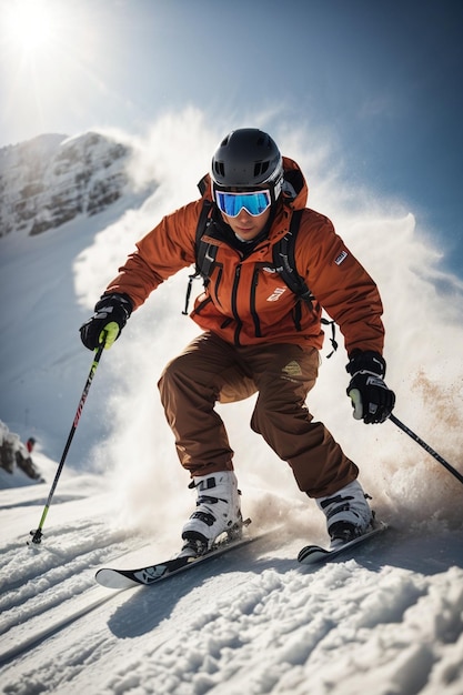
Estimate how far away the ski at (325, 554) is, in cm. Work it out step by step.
Endpoints: (296, 557), (387, 528)
True size ≈ 39.6 cm
Size in pixels = √((387 − 296)² + (557 − 528)²) = 96 px
Focal length ≈ 470 px
Distance from the camera = focal length × true size / size in pixels = 470 × 39.6 / 96 = 193.9 cm
